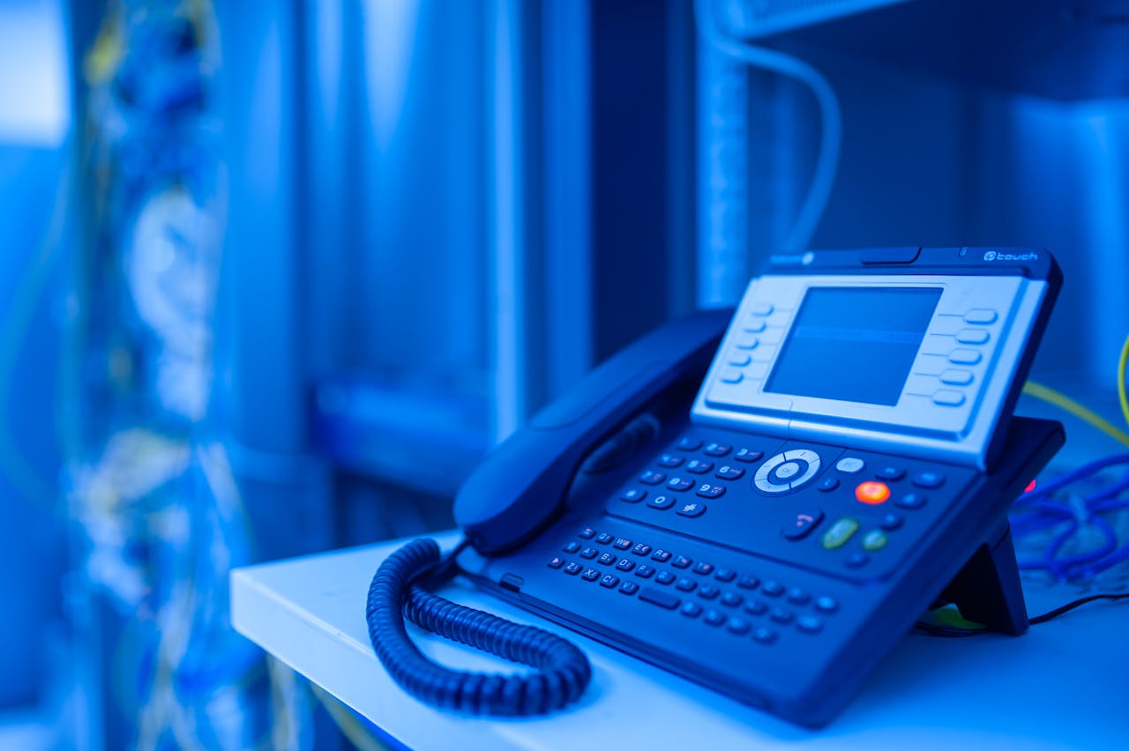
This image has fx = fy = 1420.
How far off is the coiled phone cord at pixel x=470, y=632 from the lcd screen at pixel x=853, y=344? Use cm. 21.6
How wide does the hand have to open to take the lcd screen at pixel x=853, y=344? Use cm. 5.8
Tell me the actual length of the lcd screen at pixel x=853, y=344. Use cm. 8.7
